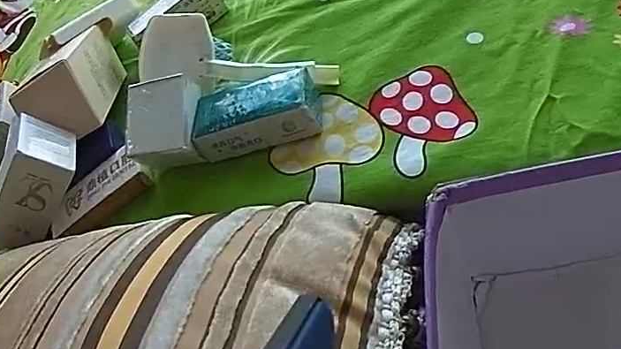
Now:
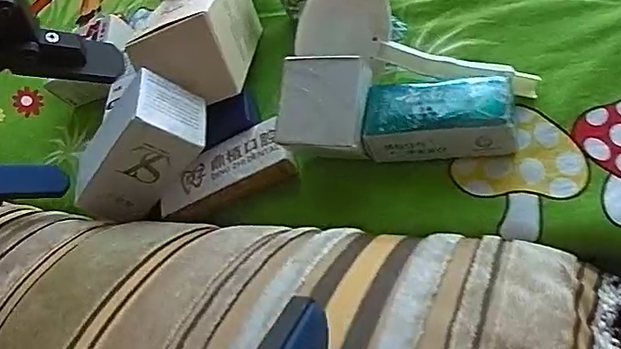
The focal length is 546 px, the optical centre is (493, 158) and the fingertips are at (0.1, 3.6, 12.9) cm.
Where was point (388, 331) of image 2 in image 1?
[184, 270]
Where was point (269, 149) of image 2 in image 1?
[128, 166]
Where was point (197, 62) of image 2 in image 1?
[64, 103]
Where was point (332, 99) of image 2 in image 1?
[164, 112]
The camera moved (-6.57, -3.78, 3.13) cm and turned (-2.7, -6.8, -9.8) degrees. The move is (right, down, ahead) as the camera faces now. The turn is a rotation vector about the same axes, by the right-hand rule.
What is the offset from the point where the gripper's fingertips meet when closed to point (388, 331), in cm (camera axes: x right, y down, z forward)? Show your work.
In image 1: (184, 270)
Lens distortion: large, but it has little effect on this depth
Without the rotation = (184, 270) rotated by (2.7, 6.8, 9.8) degrees = (255, 193)
Disparity in y = 193 − 331 = -138 px
Pixels from centre = 193 − 158 = 35 px
Depth = (focal length × move down − pixels from centre × move ahead) ÷ disparity = (546 × (-3.78) − 35 × 3.13) ÷ (-138) = (-2063.88 − 109.55) ÷ (-138) = -2173.43 ÷ (-138) = 15.7 cm
Right of the camera ≈ -3.2 cm
Down from the camera ≈ 5.3 cm
Offset = (right, down, depth) − fingertips = (-3.2, 5.3, 15.7) − (0.1, 3.6, 12.9) = (-3.3, 1.7, 2.8) cm
If I closed now, would that point be between the fingertips? no
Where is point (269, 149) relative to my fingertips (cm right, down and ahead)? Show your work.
In image 1: (128, 166)
Lens distortion: too large to triangulate
Estimated depth ≈ 26.1 cm
Right of the camera ≈ -11.4 cm
Down from the camera ≈ -0.4 cm
Offset = (right, down, depth) − fingertips = (-11.4, -0.4, 26.1) − (0.1, 3.6, 12.9) = (-11.5, -4.0, 13.2) cm
If I closed now, would that point be between the fingertips? no
